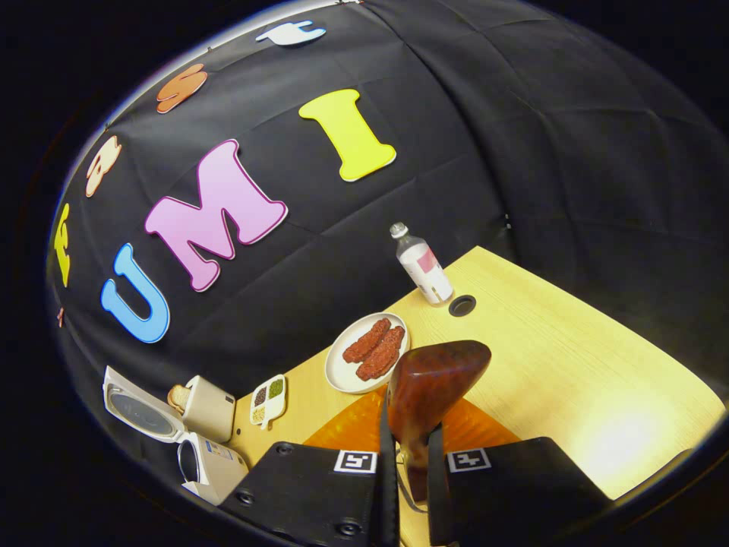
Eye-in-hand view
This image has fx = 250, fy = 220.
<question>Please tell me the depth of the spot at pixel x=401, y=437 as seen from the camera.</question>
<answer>7.8cm.</answer>
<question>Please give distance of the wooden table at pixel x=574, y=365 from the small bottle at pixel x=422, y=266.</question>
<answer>31.4cm.</answer>
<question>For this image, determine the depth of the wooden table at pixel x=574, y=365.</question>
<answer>20.3cm.</answer>
